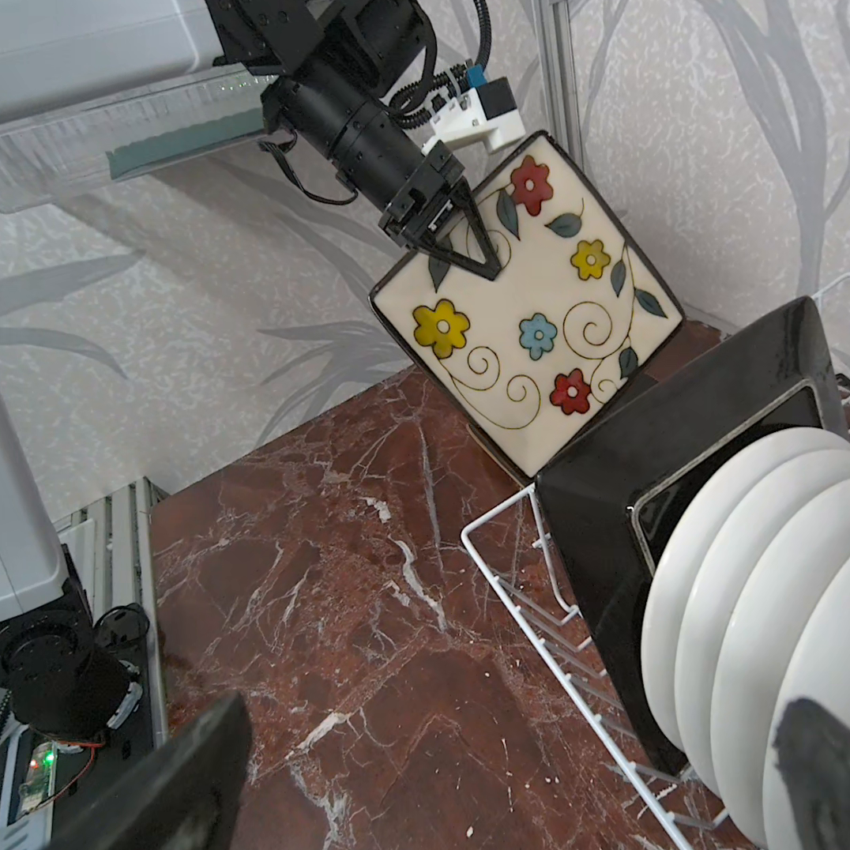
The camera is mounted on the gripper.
Find the black-backed square plate near (686, 446) in the image. Is the tilted flowered square plate near (538, 308) to the right or left of it?
left
The black-backed square plate near (686, 446) doesn't move, so does the tilted flowered square plate near (538, 308) have to travel farther from the camera or closer to the camera to get to it?
closer
Image-space vertical direction needed to move the tilted flowered square plate near (538, 308) onto the black-backed square plate near (686, 446): up or down?
down
